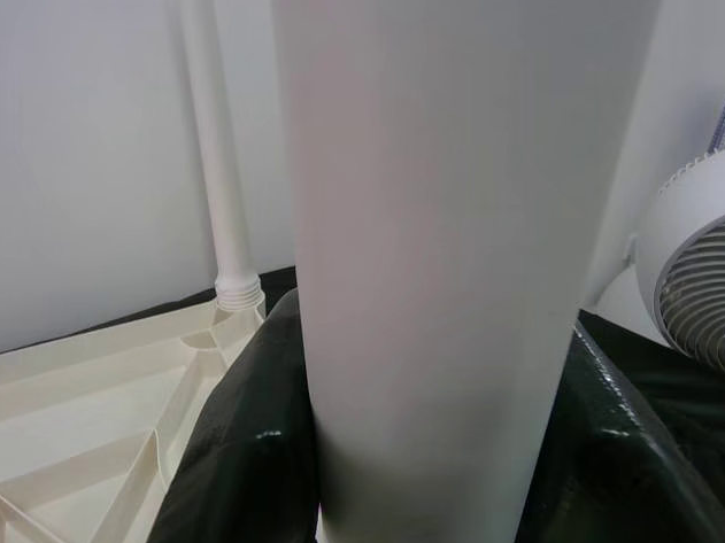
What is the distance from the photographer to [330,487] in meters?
0.065

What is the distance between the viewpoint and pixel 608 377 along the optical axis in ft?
0.197

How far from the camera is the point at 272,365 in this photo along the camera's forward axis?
0.063 meters

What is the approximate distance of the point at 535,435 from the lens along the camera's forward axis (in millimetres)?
58

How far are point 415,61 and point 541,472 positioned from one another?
0.052 meters

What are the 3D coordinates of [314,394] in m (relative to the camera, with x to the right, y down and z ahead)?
(-0.006, 0.016, 0.061)

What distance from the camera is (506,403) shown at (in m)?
0.055

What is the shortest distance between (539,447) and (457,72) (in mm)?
47

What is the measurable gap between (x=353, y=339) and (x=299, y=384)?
0.012m

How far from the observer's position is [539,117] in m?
0.051

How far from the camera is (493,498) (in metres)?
0.060

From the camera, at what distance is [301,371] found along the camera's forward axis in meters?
0.063

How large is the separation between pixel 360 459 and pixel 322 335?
0.017 meters

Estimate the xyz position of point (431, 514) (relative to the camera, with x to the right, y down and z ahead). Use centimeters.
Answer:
(0.9, 3.2, 6.0)

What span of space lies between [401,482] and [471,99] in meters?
0.047

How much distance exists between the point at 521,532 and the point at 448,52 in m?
0.062

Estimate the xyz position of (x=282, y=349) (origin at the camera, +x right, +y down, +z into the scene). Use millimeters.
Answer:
(-11, 11, 65)

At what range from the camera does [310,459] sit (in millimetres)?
60
